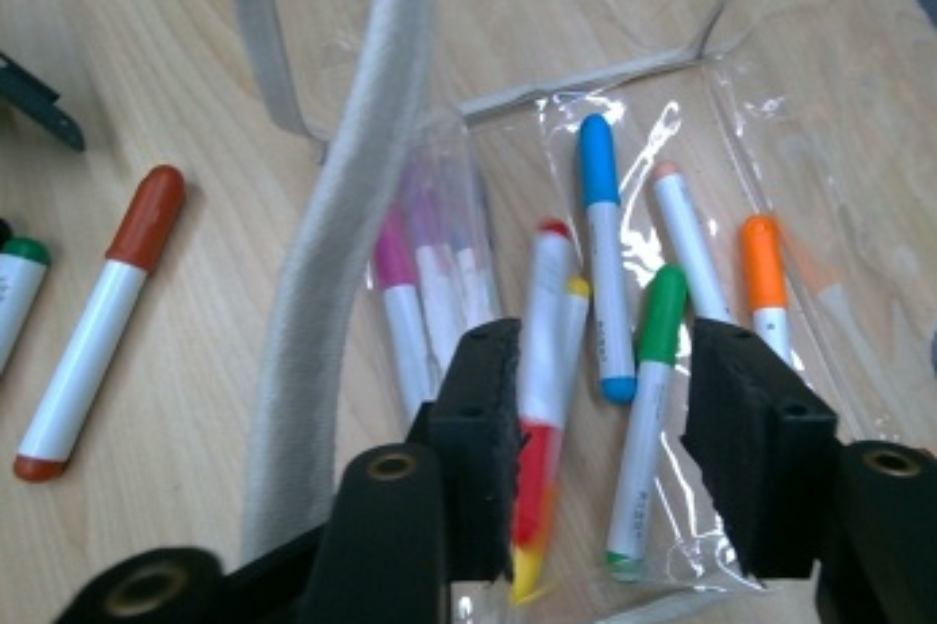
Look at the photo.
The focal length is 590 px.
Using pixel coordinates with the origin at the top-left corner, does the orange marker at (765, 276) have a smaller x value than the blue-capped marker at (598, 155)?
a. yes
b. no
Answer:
b
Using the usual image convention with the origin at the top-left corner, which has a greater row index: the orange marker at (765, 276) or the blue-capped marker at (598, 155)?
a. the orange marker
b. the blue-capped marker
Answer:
a
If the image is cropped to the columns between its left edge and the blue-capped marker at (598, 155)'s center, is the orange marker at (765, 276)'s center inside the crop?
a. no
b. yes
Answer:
a
